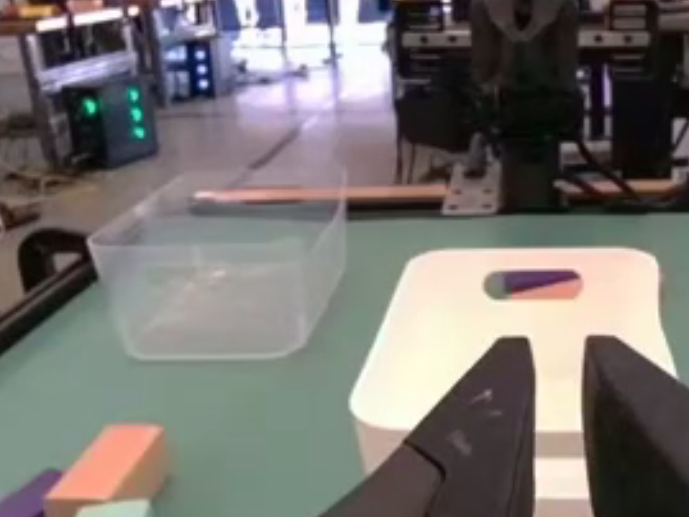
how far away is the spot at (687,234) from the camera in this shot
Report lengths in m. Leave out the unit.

0.678

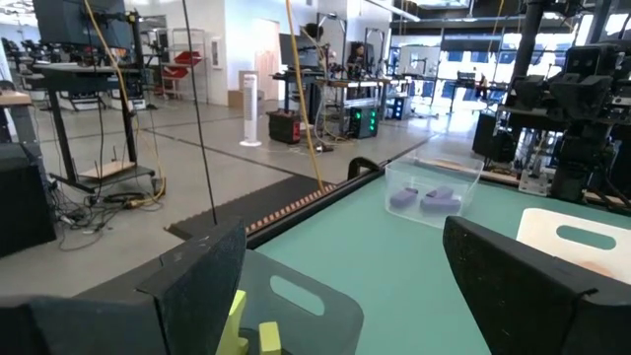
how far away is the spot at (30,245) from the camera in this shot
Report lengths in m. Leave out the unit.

1.879

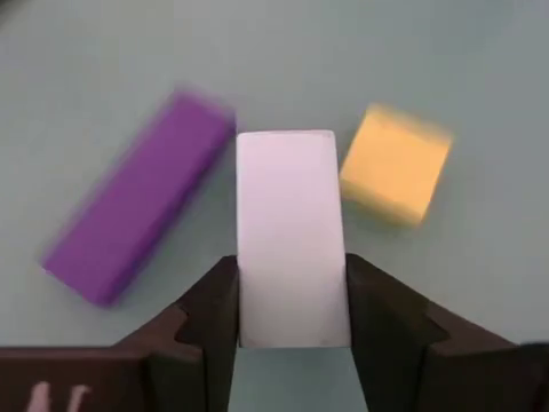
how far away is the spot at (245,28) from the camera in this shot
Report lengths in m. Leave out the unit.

0.154

